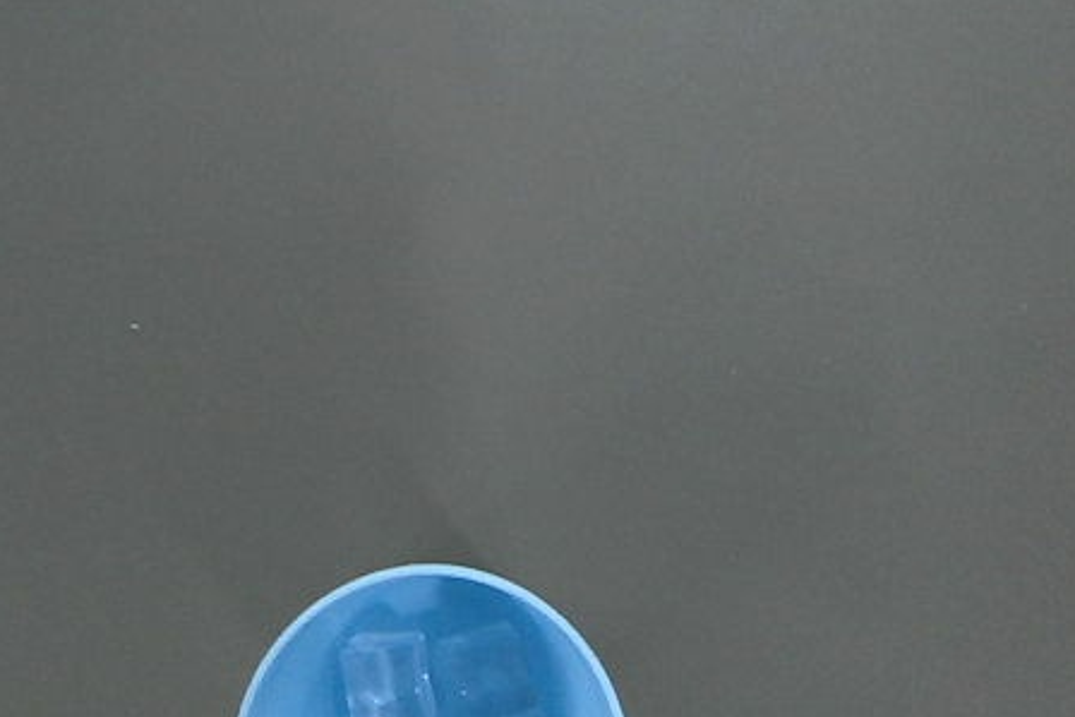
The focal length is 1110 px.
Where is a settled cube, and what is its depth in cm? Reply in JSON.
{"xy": [389, 691], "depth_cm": 28.0}
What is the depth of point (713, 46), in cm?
31.5
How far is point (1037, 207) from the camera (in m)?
0.304
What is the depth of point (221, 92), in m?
0.319
